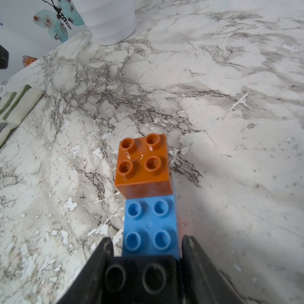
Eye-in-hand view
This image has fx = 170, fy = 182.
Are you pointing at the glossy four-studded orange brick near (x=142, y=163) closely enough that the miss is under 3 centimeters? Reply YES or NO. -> NO
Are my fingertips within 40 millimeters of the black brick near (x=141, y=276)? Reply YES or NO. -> YES
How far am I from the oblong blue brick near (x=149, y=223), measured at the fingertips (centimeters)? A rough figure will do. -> 2 centimeters
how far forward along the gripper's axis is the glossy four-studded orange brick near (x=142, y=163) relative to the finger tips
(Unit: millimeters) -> 16 millimeters
